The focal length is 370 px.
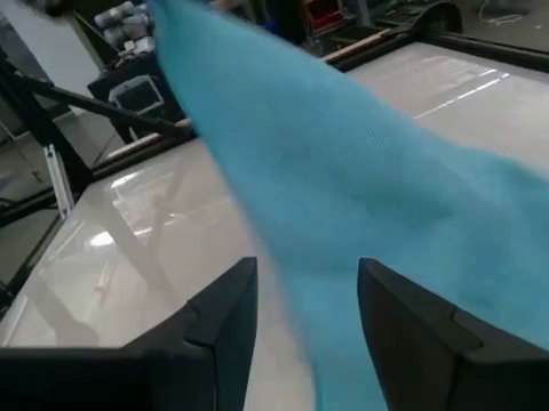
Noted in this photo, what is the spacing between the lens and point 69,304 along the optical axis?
427 millimetres

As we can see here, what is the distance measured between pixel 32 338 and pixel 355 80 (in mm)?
609

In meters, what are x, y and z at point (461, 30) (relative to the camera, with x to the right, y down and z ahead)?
(0.347, -0.325, 0.682)

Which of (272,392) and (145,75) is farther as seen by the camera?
(145,75)

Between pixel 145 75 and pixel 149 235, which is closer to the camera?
pixel 149 235

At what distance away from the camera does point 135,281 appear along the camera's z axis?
41.5cm

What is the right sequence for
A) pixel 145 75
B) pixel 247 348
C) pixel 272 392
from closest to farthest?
pixel 247 348 < pixel 272 392 < pixel 145 75

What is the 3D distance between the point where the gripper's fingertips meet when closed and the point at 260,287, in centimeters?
23.0

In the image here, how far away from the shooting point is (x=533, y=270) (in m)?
0.233

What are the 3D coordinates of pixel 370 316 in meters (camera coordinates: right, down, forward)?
(0.024, 0.028, 0.094)

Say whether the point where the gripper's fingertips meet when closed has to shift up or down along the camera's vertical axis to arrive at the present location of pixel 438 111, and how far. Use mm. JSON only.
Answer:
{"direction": "up", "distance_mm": 138}

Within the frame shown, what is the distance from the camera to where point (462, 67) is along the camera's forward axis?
1.766 ft

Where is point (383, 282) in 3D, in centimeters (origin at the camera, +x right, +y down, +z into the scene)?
(2.5, 1.8, 8.6)

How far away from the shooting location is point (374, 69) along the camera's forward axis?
0.676m

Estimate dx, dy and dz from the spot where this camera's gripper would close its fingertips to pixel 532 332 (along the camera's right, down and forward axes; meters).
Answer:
(0.137, 0.054, 0.101)

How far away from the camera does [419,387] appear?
7.0 cm

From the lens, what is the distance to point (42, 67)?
404.1 cm

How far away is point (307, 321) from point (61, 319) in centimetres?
29.7

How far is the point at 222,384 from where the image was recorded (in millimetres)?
62

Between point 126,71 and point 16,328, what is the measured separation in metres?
2.186

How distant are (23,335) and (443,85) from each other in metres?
0.616

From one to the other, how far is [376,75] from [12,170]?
402.4cm

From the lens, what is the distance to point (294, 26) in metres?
3.470

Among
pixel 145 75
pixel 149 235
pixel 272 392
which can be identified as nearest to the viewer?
pixel 272 392

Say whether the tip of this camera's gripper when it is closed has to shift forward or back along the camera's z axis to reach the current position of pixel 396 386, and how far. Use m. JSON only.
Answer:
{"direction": "back", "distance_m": 0.029}

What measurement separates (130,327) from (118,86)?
90.53 inches
